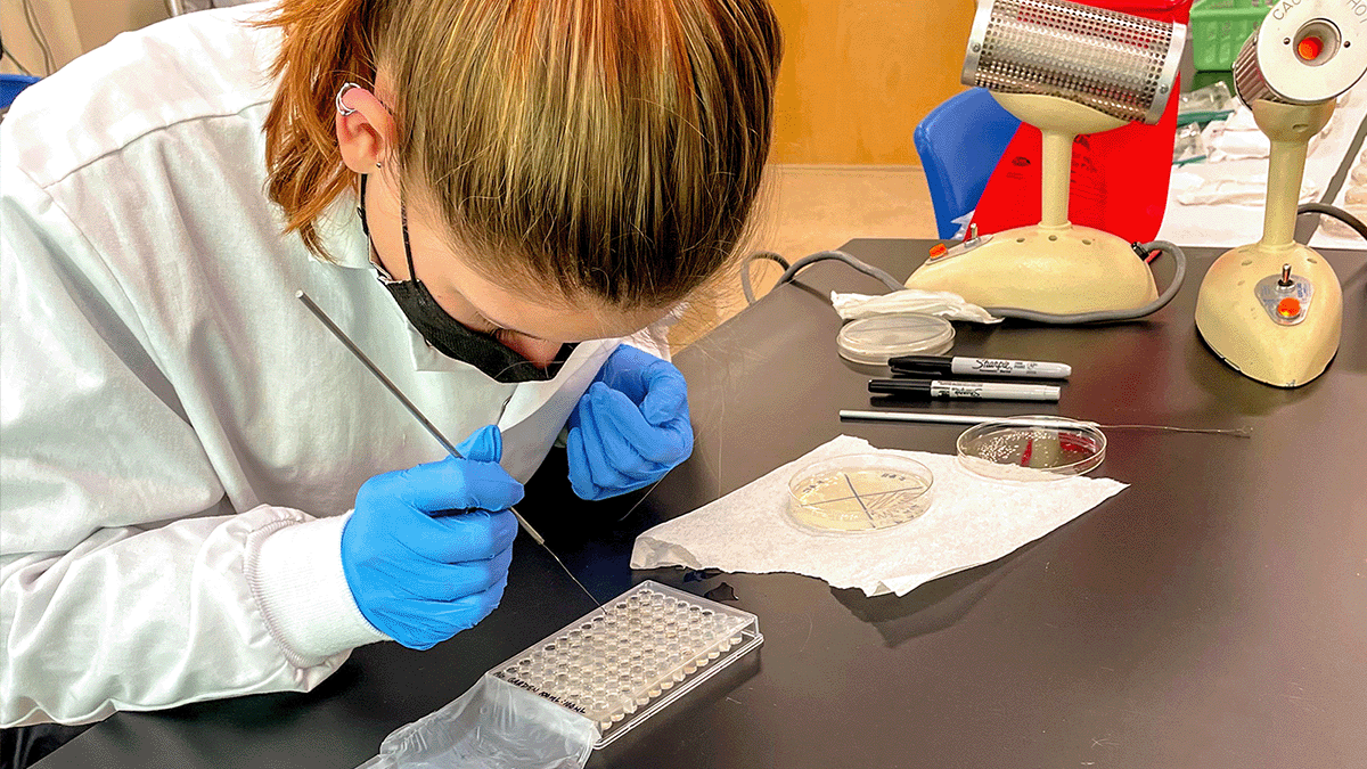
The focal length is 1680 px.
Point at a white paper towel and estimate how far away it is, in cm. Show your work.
Position in the image: (869, 555)
Edge pixels: (631, 550), (1123, 484)
Size in the image = √((1123 - 631)² + (550 - 484)²) = 496 px
Actual size ≈ 30.1 cm
Distance = focal length · actual size / size in the image = 1680 · 30.1 / 496 = 102.0 cm
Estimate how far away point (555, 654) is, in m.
0.898
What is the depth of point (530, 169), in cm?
79.1
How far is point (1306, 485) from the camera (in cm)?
104.8
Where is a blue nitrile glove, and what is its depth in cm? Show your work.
Position in the image: (432, 542)
Edge pixels: (381, 630), (498, 430)
Size in the image = √((498 - 381)² + (630 - 430)²) = 232 px
Actual size ≈ 12.3 cm
Distance = focal length · actual size / size in the image = 1680 · 12.3 / 232 = 89.1 cm
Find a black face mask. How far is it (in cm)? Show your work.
Position in the image: (452, 328)
Edge pixels: (357, 211), (542, 381)
Size in the image = √((542 - 357)² + (381 - 211)²) = 251 px
Actual size ≈ 15.0 cm
Distance = focal length · actual size / size in the image = 1680 · 15.0 / 251 = 100.4 cm
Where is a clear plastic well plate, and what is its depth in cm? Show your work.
Position in the image: (635, 655)
Edge pixels: (490, 672), (758, 620)
Size in the image = √((758 - 490)² + (672 - 620)²) = 273 px
Actual size ≈ 14.5 cm
Distance = focal length · actual size / size in the image = 1680 · 14.5 / 273 = 89.2 cm
